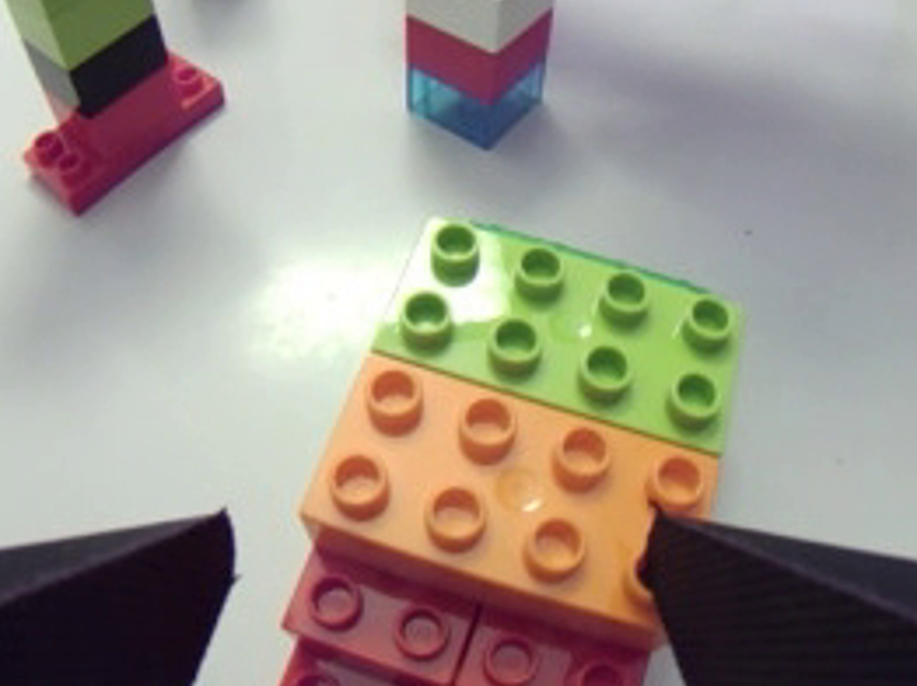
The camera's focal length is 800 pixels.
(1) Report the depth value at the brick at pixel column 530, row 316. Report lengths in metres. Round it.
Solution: 0.14 metres
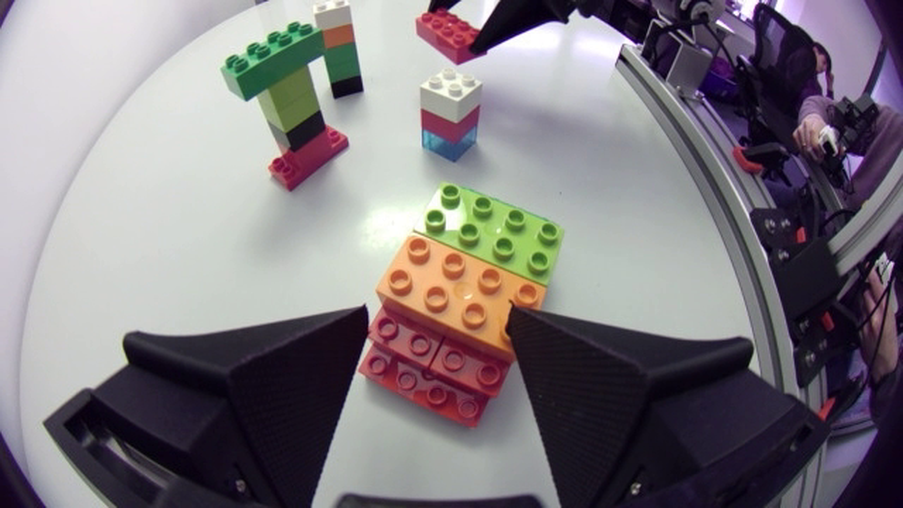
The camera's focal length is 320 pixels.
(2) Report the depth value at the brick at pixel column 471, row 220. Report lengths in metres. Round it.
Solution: 0.14 metres
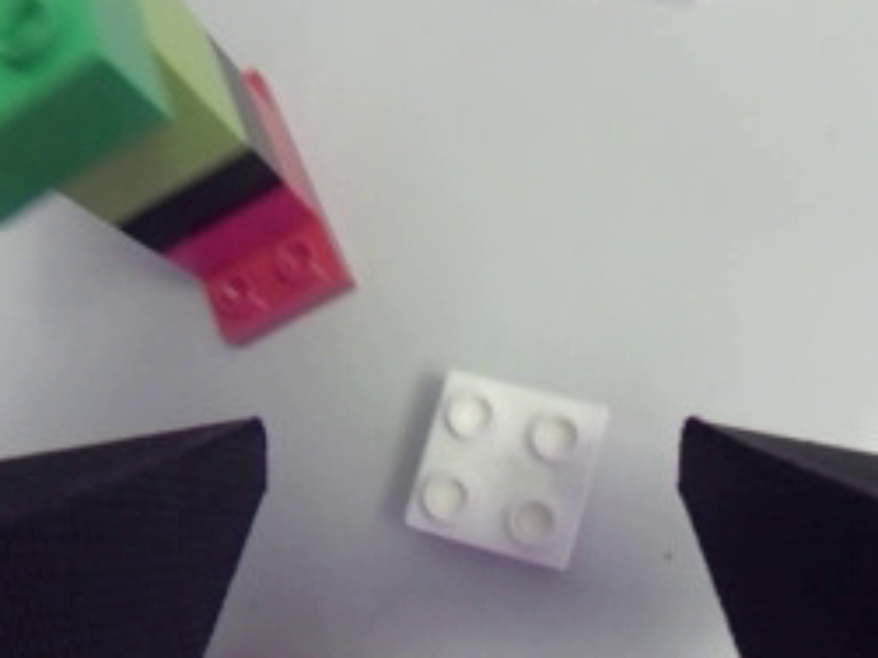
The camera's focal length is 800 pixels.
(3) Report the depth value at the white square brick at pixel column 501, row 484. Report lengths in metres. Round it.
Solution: 0.14 metres
